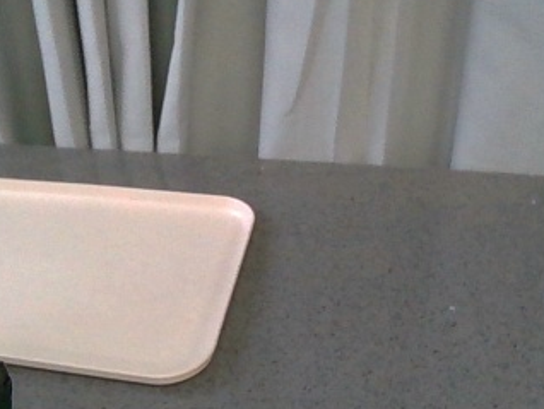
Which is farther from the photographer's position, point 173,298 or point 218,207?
point 218,207

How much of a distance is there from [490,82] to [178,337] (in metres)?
0.354

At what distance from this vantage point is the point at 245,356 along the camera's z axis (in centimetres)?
44.5

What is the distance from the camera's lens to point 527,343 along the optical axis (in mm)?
459

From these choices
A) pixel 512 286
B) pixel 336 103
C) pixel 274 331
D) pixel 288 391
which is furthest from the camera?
pixel 336 103

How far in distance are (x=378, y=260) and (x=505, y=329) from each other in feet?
0.369

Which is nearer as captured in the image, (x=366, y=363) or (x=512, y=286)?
(x=366, y=363)

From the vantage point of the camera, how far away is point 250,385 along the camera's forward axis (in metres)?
0.422

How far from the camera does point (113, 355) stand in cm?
44.3

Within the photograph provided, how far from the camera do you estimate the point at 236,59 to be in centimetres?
65.3

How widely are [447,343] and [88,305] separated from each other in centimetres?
25.4

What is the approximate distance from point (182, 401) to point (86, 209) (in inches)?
10.30

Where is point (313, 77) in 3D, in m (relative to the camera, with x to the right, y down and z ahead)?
(0.037, -0.114, 0.622)

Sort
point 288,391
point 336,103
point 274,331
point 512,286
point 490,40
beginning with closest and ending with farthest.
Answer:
point 288,391, point 274,331, point 512,286, point 490,40, point 336,103

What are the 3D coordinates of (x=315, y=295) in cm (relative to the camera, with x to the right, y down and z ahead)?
(3.2, 6.7, 50.4)

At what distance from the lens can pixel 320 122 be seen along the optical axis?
653 millimetres

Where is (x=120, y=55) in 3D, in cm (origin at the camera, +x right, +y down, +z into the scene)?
(-14.6, -14.3, 65.6)

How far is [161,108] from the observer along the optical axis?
69.8 centimetres

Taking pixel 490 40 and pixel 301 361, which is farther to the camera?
pixel 490 40

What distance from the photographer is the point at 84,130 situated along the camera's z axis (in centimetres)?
71.7

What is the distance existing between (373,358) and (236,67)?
1.083 feet

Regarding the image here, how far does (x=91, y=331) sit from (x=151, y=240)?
12.2 cm

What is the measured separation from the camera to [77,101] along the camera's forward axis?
2.269 feet
